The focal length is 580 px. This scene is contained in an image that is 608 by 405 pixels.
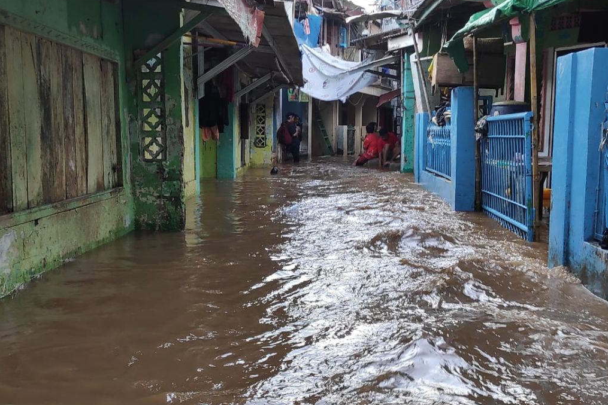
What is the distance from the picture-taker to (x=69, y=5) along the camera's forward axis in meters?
5.57

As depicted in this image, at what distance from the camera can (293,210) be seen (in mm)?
9286

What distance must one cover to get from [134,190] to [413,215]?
157 inches

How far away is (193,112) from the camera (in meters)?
11.8

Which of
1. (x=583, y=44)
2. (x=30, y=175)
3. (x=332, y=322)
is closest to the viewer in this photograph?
(x=332, y=322)

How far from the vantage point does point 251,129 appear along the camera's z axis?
760 inches

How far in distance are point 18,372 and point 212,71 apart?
347 inches

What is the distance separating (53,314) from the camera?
3.99 meters

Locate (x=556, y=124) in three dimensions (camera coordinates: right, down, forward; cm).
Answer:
(222, -69, 514)

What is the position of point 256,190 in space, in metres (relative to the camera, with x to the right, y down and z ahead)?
(-1.01, -0.25, 12.33)

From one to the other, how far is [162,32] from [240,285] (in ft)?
11.6

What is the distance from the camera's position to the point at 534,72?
5973mm

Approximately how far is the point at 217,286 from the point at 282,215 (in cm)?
412

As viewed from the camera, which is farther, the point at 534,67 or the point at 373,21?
the point at 373,21

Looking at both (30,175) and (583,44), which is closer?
(30,175)

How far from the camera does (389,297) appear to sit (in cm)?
443

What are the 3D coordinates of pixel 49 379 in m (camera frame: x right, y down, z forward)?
(-1.33, 0.92, 2.97)

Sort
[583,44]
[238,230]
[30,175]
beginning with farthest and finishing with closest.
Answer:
[583,44]
[238,230]
[30,175]

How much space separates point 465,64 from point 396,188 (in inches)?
162

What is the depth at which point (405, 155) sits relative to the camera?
1749 cm

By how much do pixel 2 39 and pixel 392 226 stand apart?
489 centimetres

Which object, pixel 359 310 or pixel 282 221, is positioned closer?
pixel 359 310

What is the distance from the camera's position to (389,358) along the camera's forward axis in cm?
324
